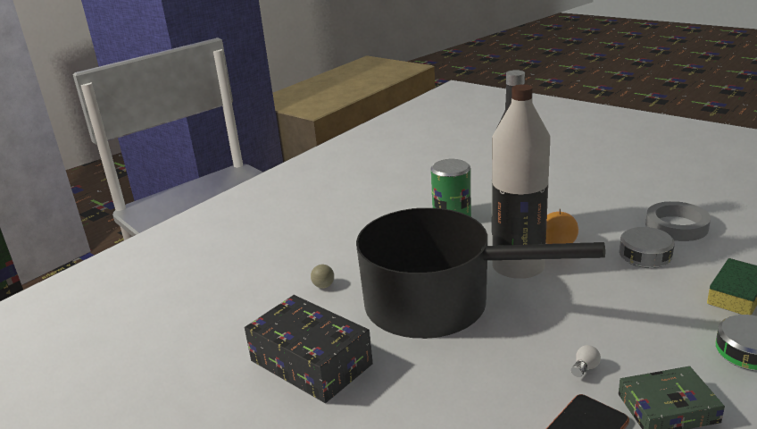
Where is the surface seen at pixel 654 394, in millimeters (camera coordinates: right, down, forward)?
(338, 220, 858)

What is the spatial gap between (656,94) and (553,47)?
111.2 centimetres

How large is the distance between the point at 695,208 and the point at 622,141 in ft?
1.262

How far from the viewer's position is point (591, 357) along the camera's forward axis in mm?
930

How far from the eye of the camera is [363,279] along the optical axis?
1055 mm

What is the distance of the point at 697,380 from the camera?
0.874m

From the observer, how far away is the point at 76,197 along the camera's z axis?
3157mm

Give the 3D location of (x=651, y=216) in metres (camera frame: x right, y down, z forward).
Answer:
(0.488, 0.004, 1.252)

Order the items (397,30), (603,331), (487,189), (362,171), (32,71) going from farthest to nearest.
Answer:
(397,30) > (32,71) > (362,171) > (487,189) > (603,331)

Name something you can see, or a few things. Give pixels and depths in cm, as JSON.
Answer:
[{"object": "box", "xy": [670, 399], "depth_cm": 84.8}]

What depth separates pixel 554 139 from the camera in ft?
5.432

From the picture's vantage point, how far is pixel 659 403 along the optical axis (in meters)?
0.844

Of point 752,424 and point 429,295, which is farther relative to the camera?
point 429,295

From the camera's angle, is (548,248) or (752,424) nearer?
(752,424)

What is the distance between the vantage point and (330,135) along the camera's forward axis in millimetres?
2491

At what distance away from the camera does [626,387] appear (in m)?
0.874

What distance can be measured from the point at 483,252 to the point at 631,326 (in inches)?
9.52

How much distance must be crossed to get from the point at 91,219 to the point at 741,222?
2.517 metres
